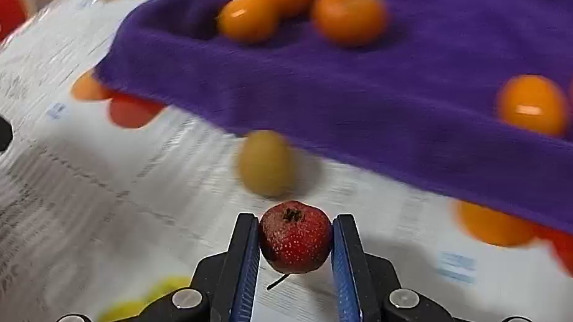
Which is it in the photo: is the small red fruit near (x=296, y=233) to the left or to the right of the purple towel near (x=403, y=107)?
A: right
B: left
B

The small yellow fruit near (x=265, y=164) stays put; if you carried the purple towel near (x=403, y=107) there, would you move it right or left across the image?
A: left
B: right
A

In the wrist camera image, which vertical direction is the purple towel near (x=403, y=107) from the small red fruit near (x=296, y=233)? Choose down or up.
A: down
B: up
B

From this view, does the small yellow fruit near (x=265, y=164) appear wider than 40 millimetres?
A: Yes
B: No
B

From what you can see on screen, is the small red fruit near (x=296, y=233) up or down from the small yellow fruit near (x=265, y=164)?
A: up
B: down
B

